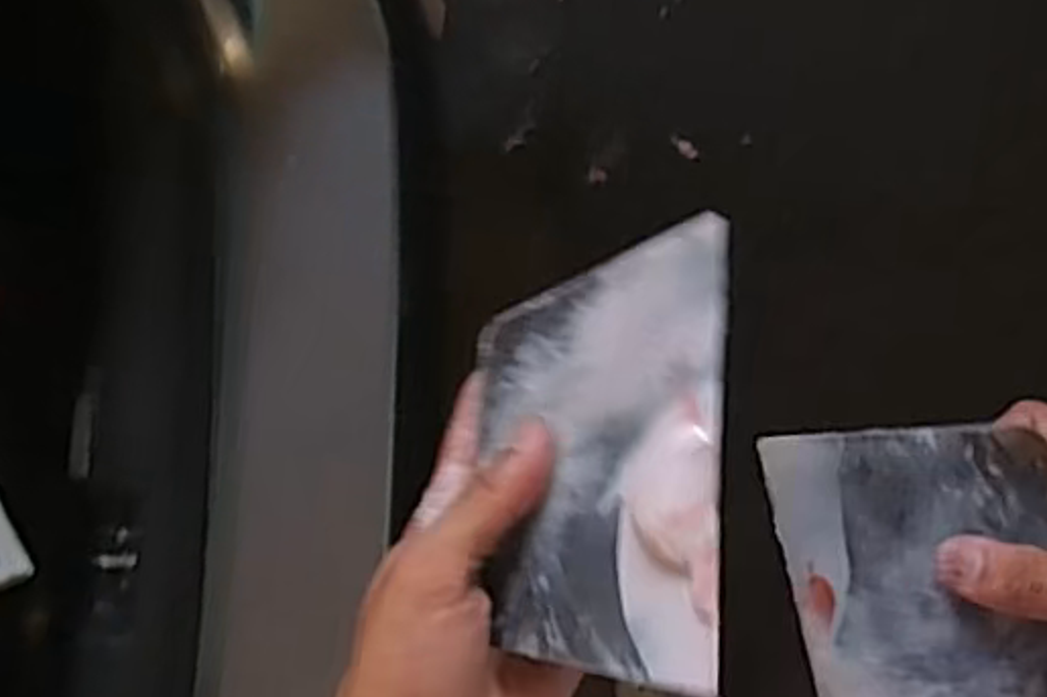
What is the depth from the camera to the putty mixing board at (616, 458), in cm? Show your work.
Edges: (701, 214), (692, 696)
Actual size across the view ≈ 15.8 cm
Size in pixels = √((701 − 692)² + (696 − 214)²) = 482 px
Focal length ≈ 1160 px
Distance from the camera = focal length × actual size / size in pixels = 1160 × 15.8 / 482 = 38.0 cm
